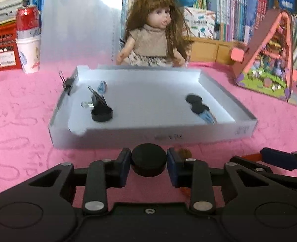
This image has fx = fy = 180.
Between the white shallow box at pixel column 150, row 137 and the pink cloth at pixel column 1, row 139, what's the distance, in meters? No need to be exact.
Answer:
0.22
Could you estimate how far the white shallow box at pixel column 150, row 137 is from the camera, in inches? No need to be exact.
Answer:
9
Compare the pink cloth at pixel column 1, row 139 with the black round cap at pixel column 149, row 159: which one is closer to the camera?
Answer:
black round cap
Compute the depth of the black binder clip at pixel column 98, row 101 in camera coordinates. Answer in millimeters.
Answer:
296
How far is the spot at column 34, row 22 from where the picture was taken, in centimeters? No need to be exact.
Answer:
35
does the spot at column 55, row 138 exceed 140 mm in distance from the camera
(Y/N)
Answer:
Y
